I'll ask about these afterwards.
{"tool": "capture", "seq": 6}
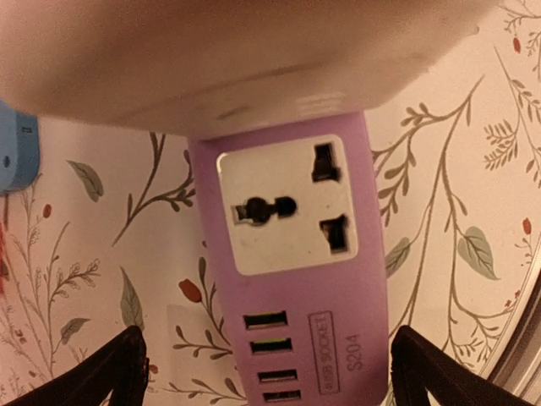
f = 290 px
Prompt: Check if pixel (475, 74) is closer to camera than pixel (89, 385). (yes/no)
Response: no

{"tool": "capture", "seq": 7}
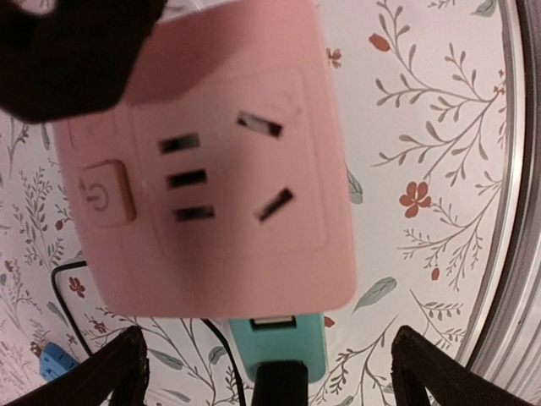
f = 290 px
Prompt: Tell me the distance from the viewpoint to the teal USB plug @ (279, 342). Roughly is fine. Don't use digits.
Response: seven centimetres

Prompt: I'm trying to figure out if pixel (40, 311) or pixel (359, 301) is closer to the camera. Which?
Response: pixel (359, 301)

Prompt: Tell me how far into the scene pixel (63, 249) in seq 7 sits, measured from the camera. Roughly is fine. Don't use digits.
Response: seventeen centimetres

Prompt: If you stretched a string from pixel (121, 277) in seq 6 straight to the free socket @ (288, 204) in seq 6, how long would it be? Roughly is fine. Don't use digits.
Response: nine centimetres

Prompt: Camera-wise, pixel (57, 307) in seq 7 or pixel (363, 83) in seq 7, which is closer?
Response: pixel (363, 83) in seq 7

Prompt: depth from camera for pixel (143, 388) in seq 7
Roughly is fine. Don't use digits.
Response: nine centimetres

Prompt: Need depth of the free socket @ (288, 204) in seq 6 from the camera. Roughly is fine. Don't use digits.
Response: seven centimetres

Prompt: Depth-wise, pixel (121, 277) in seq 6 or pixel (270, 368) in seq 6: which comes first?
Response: pixel (270, 368) in seq 6

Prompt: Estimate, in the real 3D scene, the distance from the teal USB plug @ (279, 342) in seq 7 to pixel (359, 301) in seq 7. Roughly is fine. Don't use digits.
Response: ten centimetres

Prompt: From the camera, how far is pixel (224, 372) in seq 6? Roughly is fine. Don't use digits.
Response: eleven centimetres

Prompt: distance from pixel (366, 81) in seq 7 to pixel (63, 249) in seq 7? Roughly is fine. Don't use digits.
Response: twenty-one centimetres

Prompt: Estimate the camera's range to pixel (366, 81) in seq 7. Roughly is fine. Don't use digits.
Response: twelve centimetres

